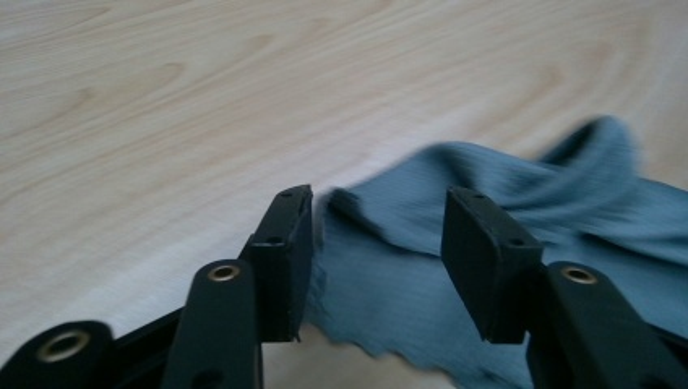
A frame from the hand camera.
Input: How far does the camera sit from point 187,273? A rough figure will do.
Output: Point 187,273 sits about 12 cm away.
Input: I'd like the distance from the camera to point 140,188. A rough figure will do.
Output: 14 cm from the camera.
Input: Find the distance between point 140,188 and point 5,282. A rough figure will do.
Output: Roughly 5 cm in a straight line.
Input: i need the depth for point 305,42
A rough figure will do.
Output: It's about 19 cm away.
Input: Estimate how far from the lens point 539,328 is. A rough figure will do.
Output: Looks like 7 cm.
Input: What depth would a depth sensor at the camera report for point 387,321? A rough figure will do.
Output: I'd estimate 12 cm.
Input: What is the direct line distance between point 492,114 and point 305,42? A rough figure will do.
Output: It's about 11 cm.
